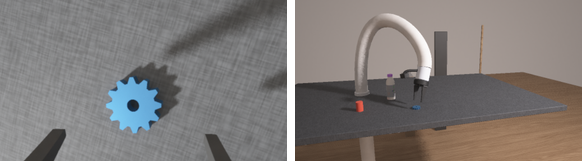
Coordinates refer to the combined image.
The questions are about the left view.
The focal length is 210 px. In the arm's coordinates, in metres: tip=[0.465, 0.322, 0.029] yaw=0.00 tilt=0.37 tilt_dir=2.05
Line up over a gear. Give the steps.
Gear: at (132, 112)
Going straight down, the gripper lands at: (143, 121)
Error right in the image: about -0.009 m
Error up in the image: about 0.006 m
Image right, in the arm's axes = (cos(yaw), sin(yaw)) = (cos(0.00), sin(0.00)) = (1.000, 0.000)
Image up, in the arm's axes = (-sin(yaw), cos(yaw)) = (0.000, 1.000)
Move = error right * image right + error up * image up = -0.009 * (1.000, 0.000) + 0.006 * (0.000, 1.000) = (-0.009, 0.006) m
New position = tip + move = (0.465, 0.322) + (-0.009, 0.006) = (0.456, 0.328) m
Distance to move = sqrt((-0.009)^2 + 0.006^2) = 0.011 m
Lined up to begin with (within 0.02 m)? 0.011 < 0.02, so yes
